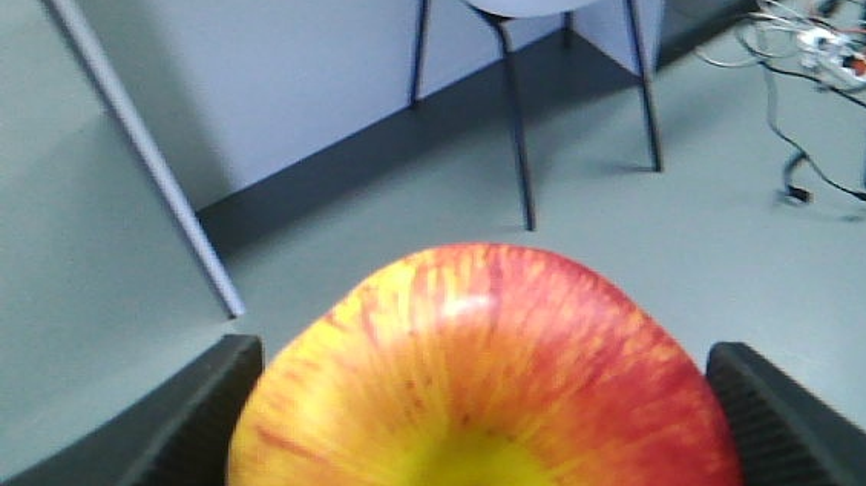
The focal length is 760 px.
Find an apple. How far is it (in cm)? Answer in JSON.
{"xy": [485, 428], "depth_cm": 9.8}
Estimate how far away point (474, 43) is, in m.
1.942
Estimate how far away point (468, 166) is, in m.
1.807
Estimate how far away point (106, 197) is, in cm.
175.7
